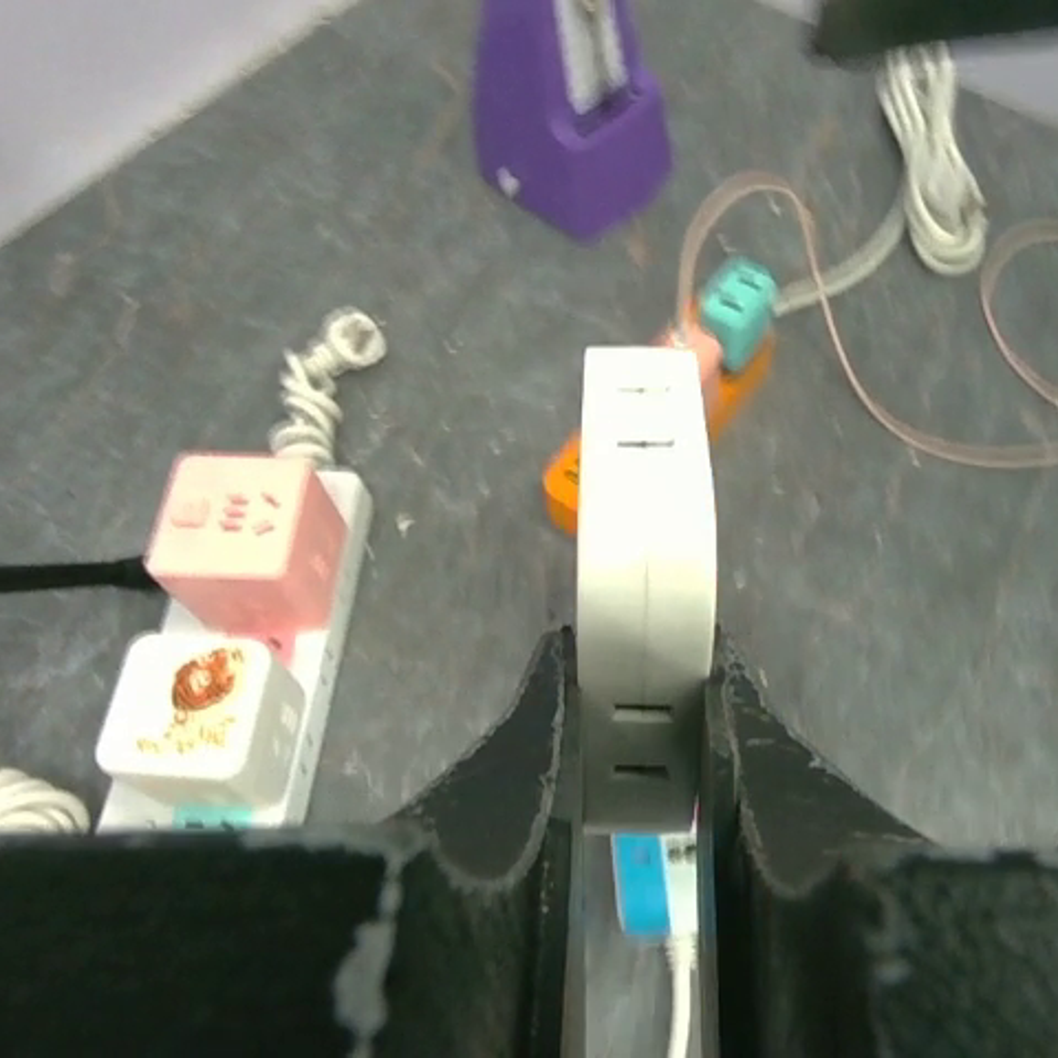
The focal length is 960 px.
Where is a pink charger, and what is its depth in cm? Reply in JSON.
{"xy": [241, 560], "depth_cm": 39.3}
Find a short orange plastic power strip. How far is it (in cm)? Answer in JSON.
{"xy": [735, 391], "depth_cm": 51.8}
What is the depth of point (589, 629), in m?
0.11
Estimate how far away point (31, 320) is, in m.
0.57
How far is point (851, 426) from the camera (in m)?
0.54
